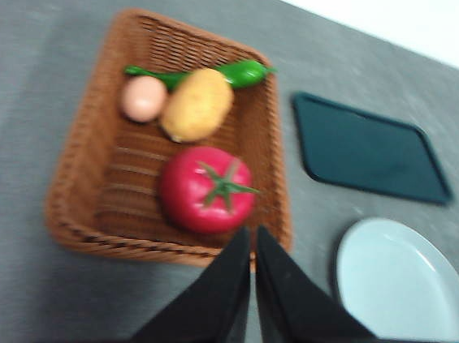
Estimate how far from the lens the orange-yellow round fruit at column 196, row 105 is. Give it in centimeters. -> about 36.4 cm
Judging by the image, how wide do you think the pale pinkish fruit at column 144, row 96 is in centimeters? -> about 4.1 cm
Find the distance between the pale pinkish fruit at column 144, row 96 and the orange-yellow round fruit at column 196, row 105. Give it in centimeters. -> about 5.4 cm
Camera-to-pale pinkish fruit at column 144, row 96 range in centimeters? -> about 37.1 cm
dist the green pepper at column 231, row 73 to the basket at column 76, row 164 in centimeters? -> about 21.7 cm
